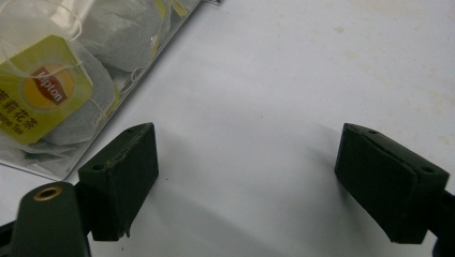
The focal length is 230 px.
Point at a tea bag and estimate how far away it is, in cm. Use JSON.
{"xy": [122, 26], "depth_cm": 9.7}
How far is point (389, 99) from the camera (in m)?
0.121
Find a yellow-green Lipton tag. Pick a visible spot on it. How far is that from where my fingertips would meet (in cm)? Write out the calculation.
Where the fingertips would meet: pixel (245, 141), depth ~ 11.2 cm
Yellow-green Lipton tag: pixel (42, 97), depth ~ 7.4 cm
Forward = object depth - fingertip depth = 7.4 - 11.2 = -3.8 cm
Right of the fingertips ~ -6.8 cm
Down from the fingertips ~ -1.6 cm
Distance = sqrt(forward**2 + right**2 + down**2) = sqrt((-3.8)**2 + (-6.8)**2 + (-1.6)**2) = 8.0 cm
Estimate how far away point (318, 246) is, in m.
0.091
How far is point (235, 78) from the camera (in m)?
0.127
